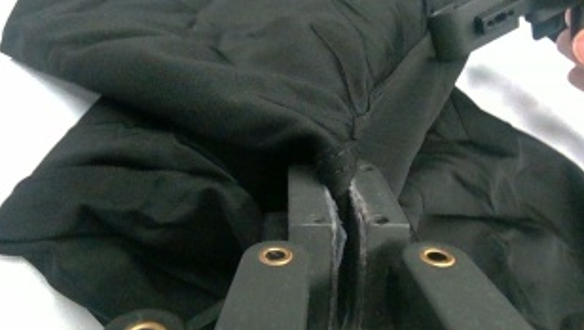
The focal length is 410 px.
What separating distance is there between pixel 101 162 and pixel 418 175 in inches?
5.11

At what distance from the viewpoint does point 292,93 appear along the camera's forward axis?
12.8 cm

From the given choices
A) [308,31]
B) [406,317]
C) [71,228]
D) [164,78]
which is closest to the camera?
[406,317]

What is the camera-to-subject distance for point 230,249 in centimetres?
10.6

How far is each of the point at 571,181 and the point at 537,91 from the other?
103 mm

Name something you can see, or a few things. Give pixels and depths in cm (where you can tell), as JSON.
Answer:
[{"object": "cloth", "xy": [404, 23], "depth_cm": 19.3}, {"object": "garment", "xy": [205, 59]}]

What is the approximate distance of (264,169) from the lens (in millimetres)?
126

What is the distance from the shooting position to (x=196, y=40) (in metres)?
0.151

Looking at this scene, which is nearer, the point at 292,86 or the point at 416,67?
the point at 292,86

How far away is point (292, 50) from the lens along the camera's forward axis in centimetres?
15.4

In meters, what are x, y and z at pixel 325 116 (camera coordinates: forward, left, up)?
(0.127, -0.010, 0.015)

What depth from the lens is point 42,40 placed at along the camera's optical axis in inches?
4.85

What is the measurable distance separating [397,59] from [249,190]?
0.102 metres

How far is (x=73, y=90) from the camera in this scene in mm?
130

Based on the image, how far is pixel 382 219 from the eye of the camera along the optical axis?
0.084 meters

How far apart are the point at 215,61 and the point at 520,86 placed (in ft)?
0.785

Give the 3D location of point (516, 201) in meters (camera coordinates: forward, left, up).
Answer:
(0.204, -0.112, -0.018)

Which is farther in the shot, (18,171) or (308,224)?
(18,171)
